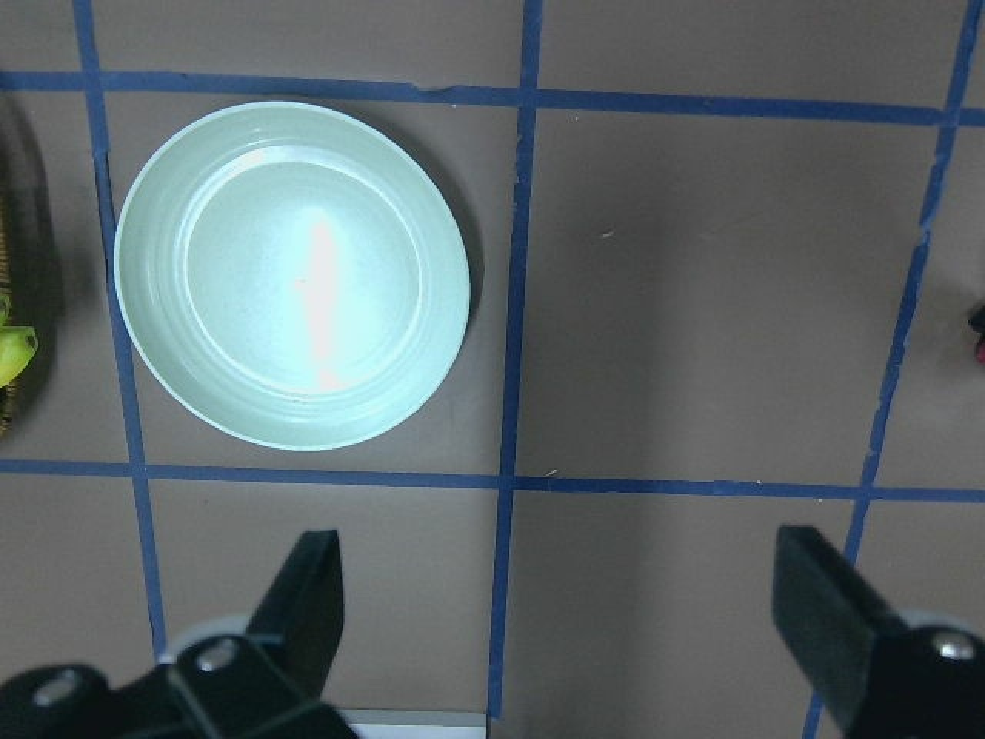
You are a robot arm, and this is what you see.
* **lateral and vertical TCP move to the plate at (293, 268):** Left by 14.2 cm and up by 4.1 cm
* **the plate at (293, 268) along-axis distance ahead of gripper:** 27.4 cm
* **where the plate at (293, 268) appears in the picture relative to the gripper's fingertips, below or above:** Above
